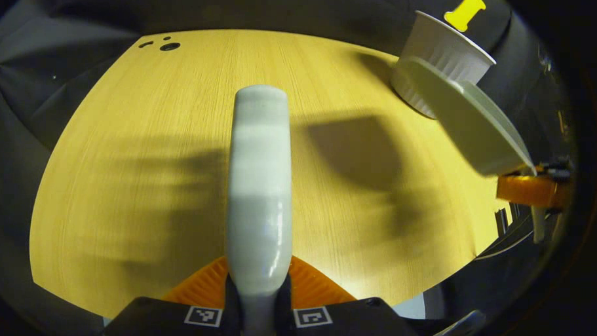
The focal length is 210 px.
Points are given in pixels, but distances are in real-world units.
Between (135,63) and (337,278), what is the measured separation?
62.6cm

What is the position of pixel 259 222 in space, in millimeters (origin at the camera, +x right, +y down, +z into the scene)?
(-20, 33, 105)

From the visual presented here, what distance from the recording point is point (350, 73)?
0.46 metres

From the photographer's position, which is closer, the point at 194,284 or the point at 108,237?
the point at 194,284

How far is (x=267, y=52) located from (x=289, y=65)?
0.09m

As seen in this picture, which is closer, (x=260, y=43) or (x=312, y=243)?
(x=312, y=243)

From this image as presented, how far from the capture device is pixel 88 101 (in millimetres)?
239

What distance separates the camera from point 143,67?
12.93 inches

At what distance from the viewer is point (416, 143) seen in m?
0.37

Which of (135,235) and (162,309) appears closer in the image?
(162,309)

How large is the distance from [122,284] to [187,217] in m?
0.13

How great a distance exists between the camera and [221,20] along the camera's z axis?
456 millimetres

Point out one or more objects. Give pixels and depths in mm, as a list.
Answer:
- broom (259,183): 112 mm
- desk (130,183): 200 mm

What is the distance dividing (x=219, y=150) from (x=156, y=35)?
1.986 feet

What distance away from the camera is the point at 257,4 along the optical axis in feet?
1.35

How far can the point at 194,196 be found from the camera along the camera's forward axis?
219 mm

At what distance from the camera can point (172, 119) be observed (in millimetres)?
268

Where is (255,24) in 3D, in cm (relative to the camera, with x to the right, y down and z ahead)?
(-10.5, -50.2, 49.5)
